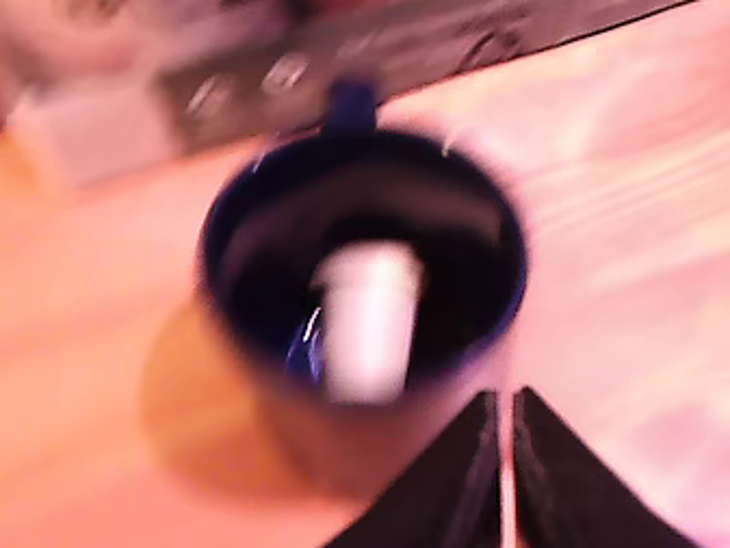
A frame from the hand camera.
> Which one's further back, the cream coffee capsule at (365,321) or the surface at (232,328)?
cream coffee capsule at (365,321)
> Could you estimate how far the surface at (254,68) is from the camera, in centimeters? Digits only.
34
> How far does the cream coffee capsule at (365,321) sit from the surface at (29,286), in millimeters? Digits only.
128
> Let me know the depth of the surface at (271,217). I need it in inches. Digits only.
11
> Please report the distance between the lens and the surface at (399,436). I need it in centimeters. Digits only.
24
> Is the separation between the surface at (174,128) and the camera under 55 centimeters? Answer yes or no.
Yes.
